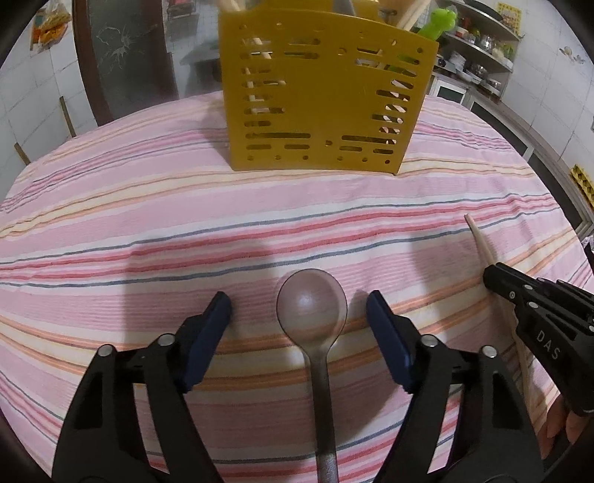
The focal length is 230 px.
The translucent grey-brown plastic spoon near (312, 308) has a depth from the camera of 11.6 cm.
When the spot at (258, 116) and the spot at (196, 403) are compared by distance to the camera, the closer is the spot at (196, 403).
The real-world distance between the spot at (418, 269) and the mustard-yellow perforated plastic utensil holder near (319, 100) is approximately 13.2 cm.
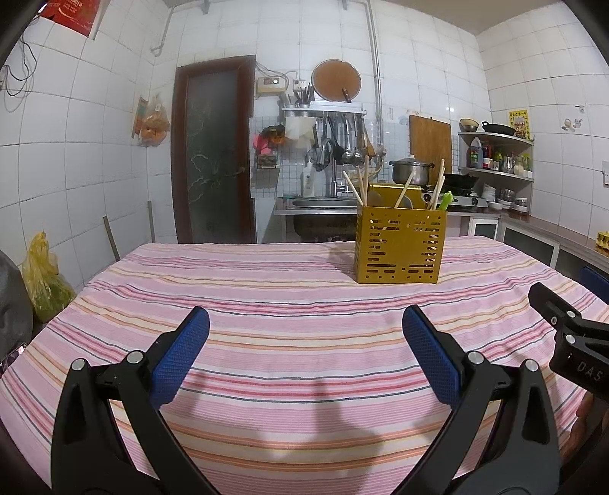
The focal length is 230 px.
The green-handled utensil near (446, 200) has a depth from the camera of 33.2 cm.
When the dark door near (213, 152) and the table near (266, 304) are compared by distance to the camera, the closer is the table.
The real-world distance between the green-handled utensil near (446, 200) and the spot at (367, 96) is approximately 156.1 cm.
